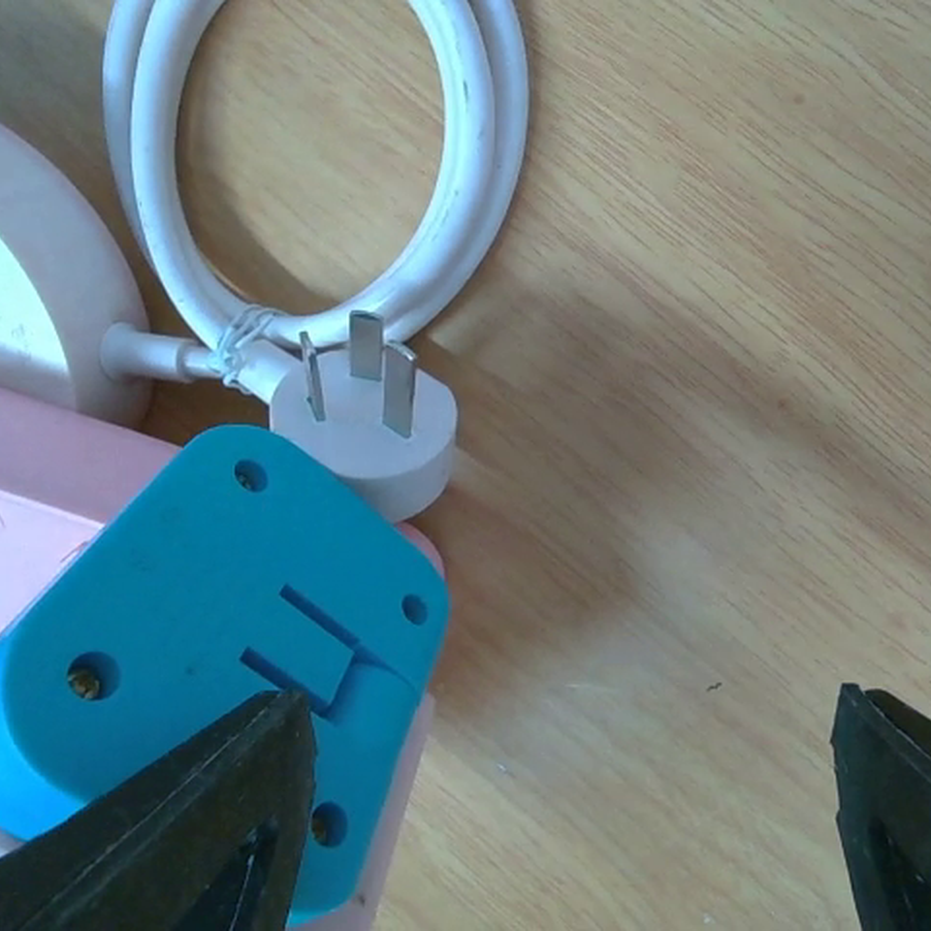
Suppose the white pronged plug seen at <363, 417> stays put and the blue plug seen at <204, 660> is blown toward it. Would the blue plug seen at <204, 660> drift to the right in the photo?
yes
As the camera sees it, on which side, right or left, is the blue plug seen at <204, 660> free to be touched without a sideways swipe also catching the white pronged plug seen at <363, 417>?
left
